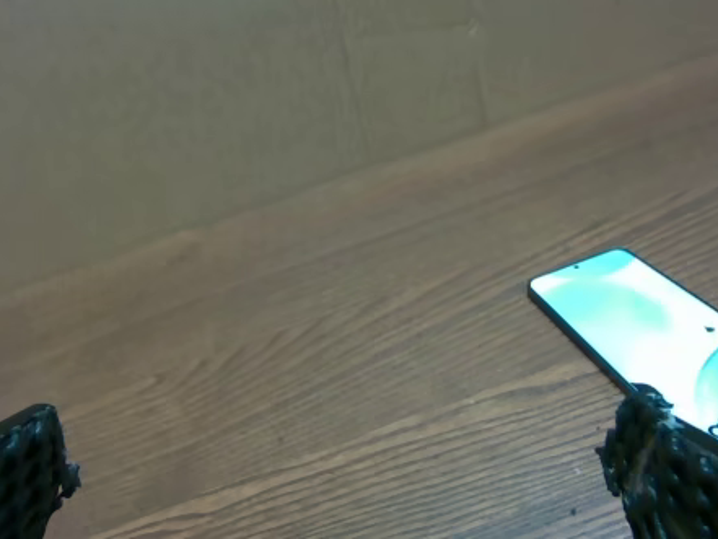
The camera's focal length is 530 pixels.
Check: the phone lies to the left of the end effector? no
how far in front of the tool tip is the phone, along the approach
[cm] roughly 16.6 cm
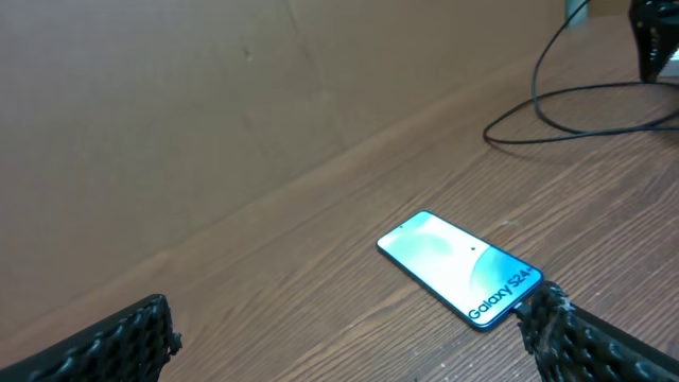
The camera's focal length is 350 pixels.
Check: the phone lies to the left of the end effector? no
how far in front of the tool tip is the phone, along the approach
[cm] roughly 16.0 cm
